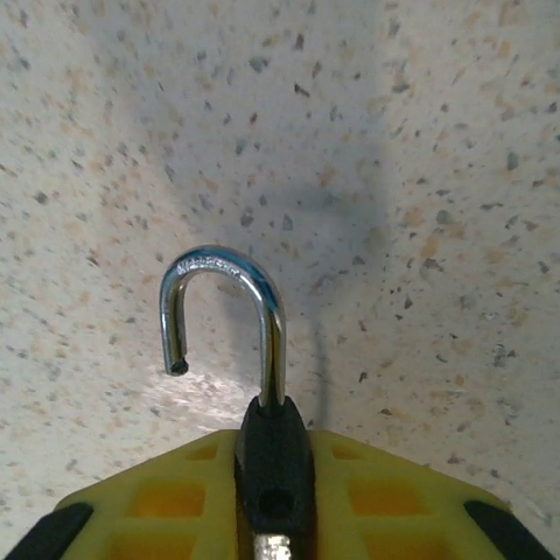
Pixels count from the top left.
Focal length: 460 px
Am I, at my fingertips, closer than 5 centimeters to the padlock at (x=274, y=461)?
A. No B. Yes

B.

